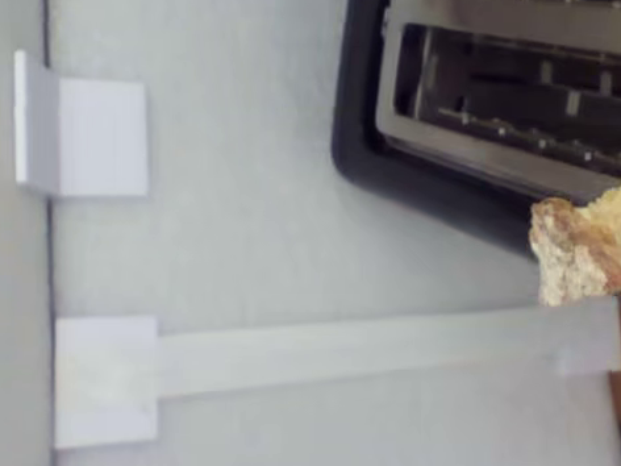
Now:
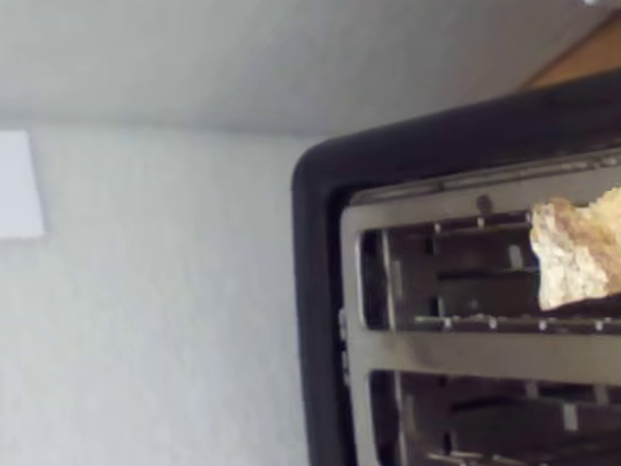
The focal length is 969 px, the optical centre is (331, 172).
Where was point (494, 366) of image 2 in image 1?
[515, 30]
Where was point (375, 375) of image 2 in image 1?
[409, 29]
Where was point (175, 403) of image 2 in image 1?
[231, 28]
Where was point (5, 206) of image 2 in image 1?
out of view
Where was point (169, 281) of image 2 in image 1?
out of view
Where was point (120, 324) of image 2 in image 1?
out of view
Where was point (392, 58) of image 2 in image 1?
out of view
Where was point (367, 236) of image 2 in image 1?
out of view
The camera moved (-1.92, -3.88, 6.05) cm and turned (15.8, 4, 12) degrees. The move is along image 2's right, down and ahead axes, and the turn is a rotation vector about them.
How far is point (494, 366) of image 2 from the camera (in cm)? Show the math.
Match in image 1: (515, 30)
Lens distortion: small
With the camera's turn undone = (515, 30) rotated by (-15.8, -4, -12) degrees = (440, 269)
Parallax in y = 269 - 366 = -97 px
Pixels from centre = 269 - 172 = 97 px
Depth = (focal length * move down - pixels from centre * move ahead) / parallax = (969 * (-3.88) - 97 * 6.05) / (-97) = (-3759.72 - 586.85) / (-97) = -4346.57 / (-97) = 44.8 cm
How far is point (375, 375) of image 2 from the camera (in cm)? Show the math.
Match in image 1: (409, 29)
Lens distortion: small
With the camera's turn undone = (409, 29) rotated by (-15.8, -4, -12) degrees = (338, 290)
Parallax in y = 290 - 375 = -85 px
Pixels from centre = 290 - 172 = 118 px
Depth = (focal length * move down - pixels from centre * move ahead) / parallax = (969 * (-3.88) - 118 * 6.05) / (-85) = (-3759.72 - 713.9) / (-85) = -4473.62 / (-85) = 52.6 cm
